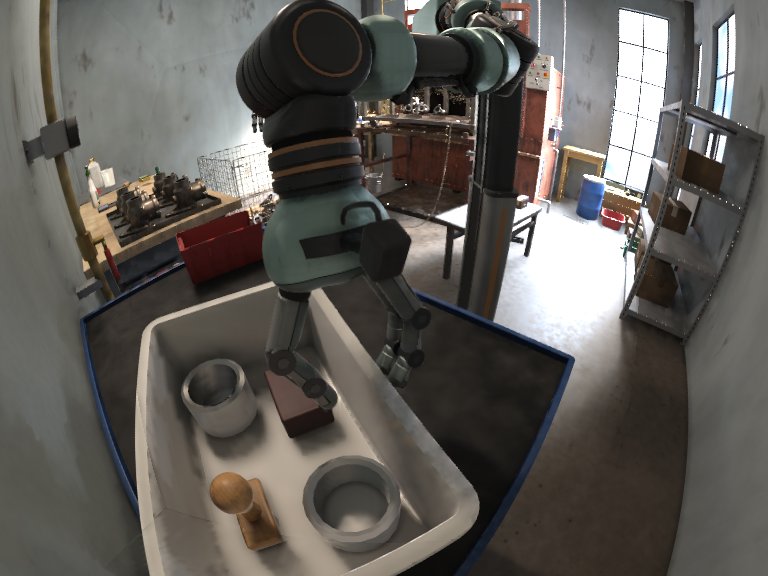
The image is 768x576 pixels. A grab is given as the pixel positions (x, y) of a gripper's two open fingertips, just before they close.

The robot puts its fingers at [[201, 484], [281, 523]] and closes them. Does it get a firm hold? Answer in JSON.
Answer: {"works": true}

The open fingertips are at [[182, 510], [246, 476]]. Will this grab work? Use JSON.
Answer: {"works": false, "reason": "slips"}

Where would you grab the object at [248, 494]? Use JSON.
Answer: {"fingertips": [[217, 524], [262, 479]]}

